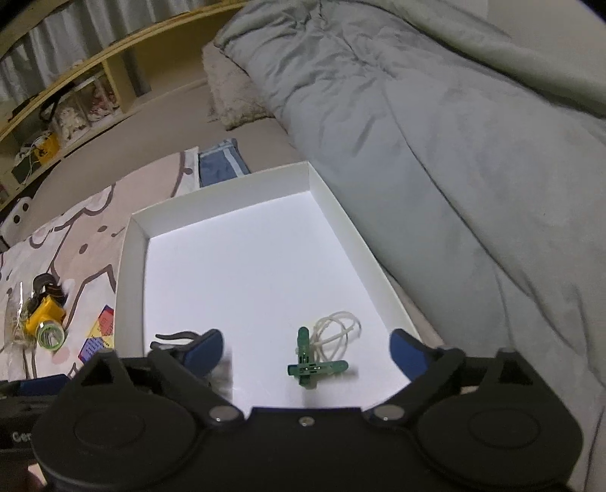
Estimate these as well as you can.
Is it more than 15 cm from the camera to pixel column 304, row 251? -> yes
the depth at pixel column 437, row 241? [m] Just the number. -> 0.24
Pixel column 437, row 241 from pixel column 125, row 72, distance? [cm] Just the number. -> 128
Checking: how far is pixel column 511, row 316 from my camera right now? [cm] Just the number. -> 18
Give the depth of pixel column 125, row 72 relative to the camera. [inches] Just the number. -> 30
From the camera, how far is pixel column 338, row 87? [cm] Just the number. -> 40
